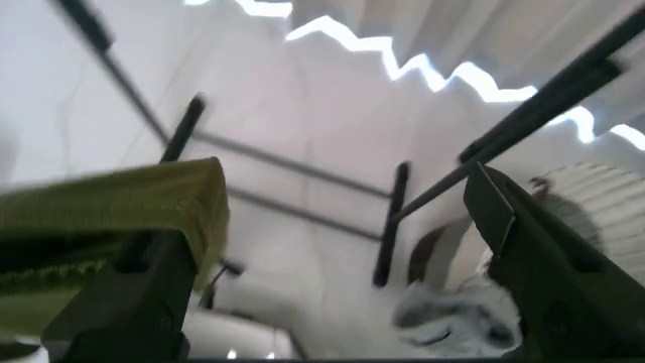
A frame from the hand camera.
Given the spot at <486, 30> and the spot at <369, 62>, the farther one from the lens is the spot at <369, 62>.
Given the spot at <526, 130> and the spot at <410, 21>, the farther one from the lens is the spot at <410, 21>.
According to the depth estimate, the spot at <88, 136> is 40.2 inches from the camera.
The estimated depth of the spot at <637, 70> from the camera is 40.0 inches.
